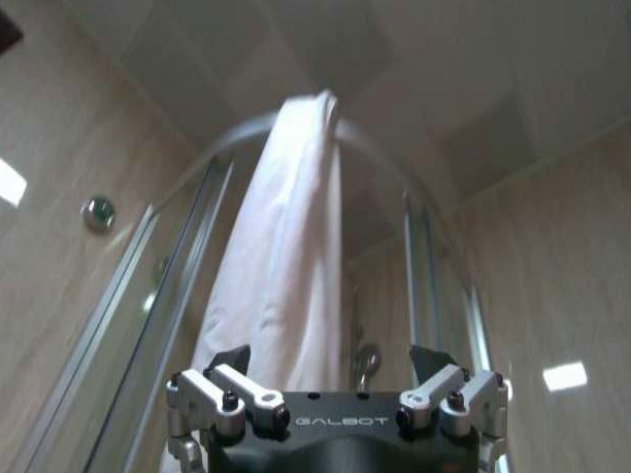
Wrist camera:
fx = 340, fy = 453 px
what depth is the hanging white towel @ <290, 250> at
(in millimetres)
491 mm

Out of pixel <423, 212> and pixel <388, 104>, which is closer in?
Pixel <423, 212>

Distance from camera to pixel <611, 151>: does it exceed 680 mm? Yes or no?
Yes

